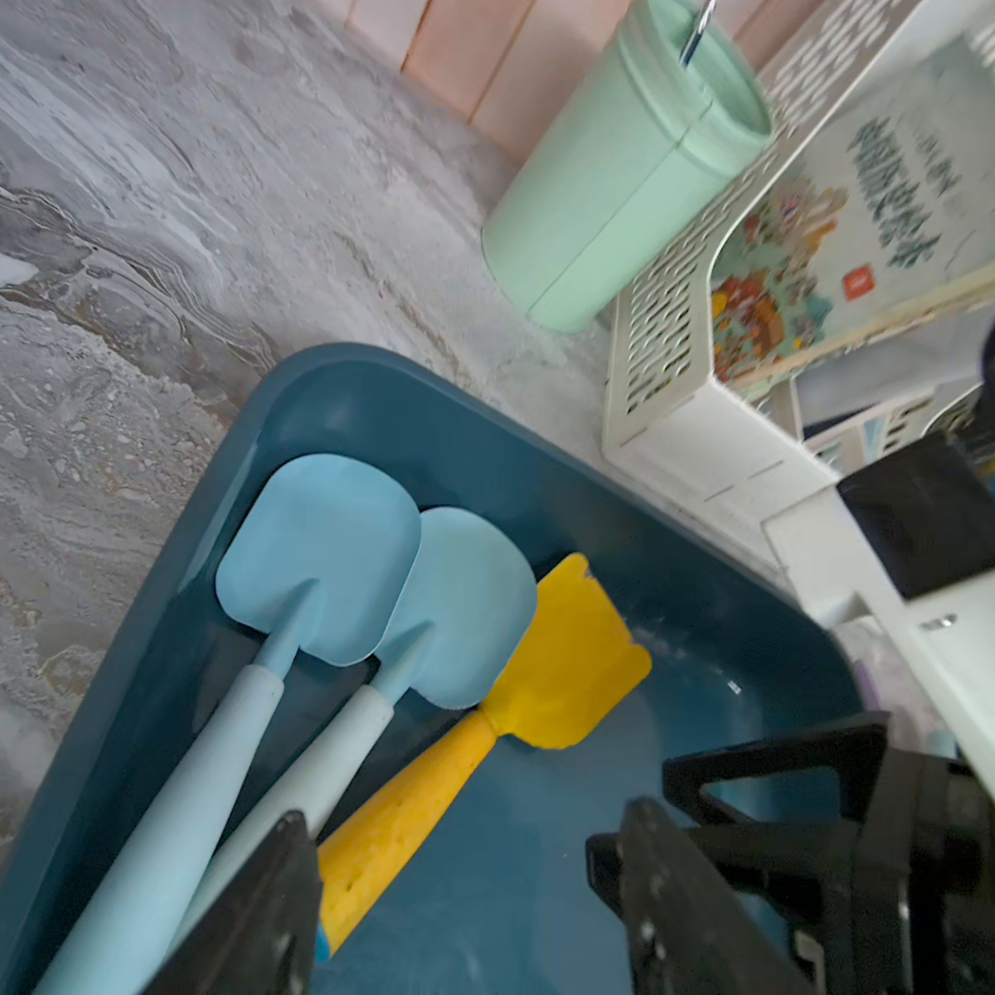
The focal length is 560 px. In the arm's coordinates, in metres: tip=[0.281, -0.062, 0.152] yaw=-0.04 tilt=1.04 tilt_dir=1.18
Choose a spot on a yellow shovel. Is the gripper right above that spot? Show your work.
Yellow shovel: at (575, 668)
Going straight down, the gripper lands at: (278, 820)
Gap right in the picture ≈ 0.128 m
Gap up in the picture ≈ 0.060 m
Picture right, in the arm's axes = (cos(yaw), sin(yaw)) = (cos(-0.04), sin(-0.04)) = (0.999, -0.040)
Picture up, in the arm's axes = (-sin(yaw), cos(yaw)) = (0.040, 0.999)
Move = gap right × picture right + gap up × picture up = 0.128 × (0.999, -0.040) + 0.060 × (0.040, 0.999) = (0.130, 0.055) m
Target = tip + move = (0.281, -0.062) + (0.130, 0.055) = (0.411, -0.007) m
Distance to move = √(0.130² + 0.055²) = 0.141 m
Lined up (within 0.02 m)? 0.141 ≥ 0.02, so no
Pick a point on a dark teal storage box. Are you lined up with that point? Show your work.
Dark teal storage box: at (487, 917)
Going straight down, the gripper lands at: (278, 820)
Gap right in the picture ≈ 0.088 m
Gap up in the picture ≈ -0.033 m
Picture right, in the arm's axes = (cos(yaw), sin(yaw)) = (cos(-0.04), sin(-0.04)) = (0.999, -0.040)
Picture up, in the arm's axes = (-sin(yaw), cos(yaw)) = (0.040, 0.999)
Move = gap right × picture right + gap up × picture up = 0.088 × (0.999, -0.040) + (-0.033) × (0.040, 0.999) = (0.087, -0.036) m
Target = tip + move = (0.281, -0.062) + (0.087, -0.036) = (0.368, -0.098) m
Distance to move = √(0.087² + (-0.036)²) = 0.094 m
Lined up (within 0.02 m)? 0.094 ≥ 0.02, so no
